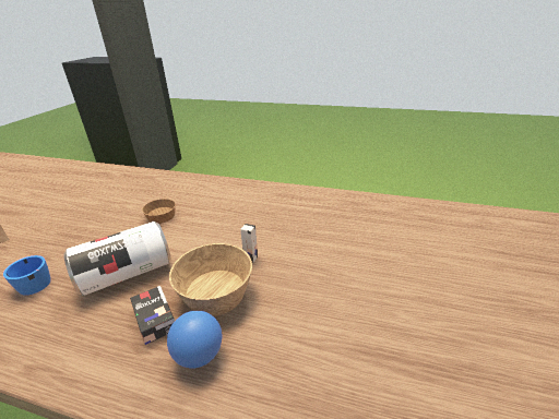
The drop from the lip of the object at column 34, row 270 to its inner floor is 1.2 in.
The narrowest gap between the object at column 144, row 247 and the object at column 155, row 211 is 2.8 in.
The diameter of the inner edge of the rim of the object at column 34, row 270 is 1.6 in.
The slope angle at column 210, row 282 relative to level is 0 degrees.
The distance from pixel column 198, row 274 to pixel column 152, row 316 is 3.6 in.
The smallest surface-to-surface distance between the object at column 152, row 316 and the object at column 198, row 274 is 0.6 in.
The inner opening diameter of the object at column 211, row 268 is 3.9 in.
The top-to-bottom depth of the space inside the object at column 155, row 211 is 0.6 in.
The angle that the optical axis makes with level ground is 32 degrees.
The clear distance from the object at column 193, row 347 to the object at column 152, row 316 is 0.7 in.
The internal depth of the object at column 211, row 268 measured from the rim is 1.5 in.
